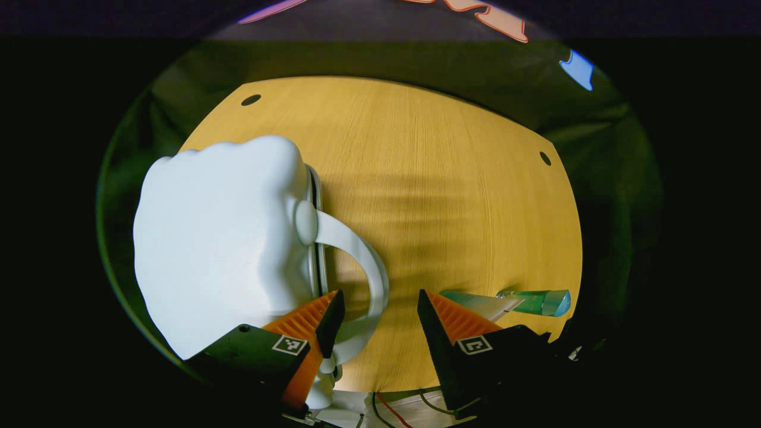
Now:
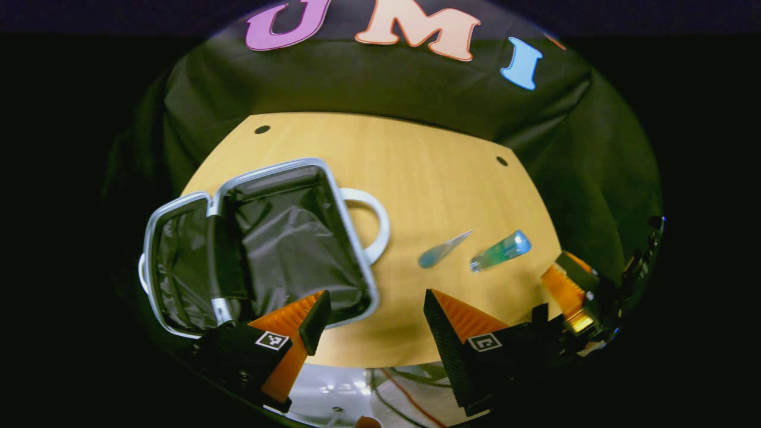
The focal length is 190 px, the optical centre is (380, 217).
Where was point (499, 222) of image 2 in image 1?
[535, 234]
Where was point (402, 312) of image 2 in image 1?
hidden
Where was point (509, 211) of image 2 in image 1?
[541, 225]
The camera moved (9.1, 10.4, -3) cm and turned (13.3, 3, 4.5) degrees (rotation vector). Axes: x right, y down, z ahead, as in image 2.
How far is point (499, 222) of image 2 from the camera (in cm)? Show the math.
In image 1: (535, 234)
Lens distortion: too large to triangulate
Estimated depth ≈ 42.3 cm
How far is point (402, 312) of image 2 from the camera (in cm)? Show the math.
In image 1: hidden, so can't triangulate
Estimated depth ≈ 27.7 cm
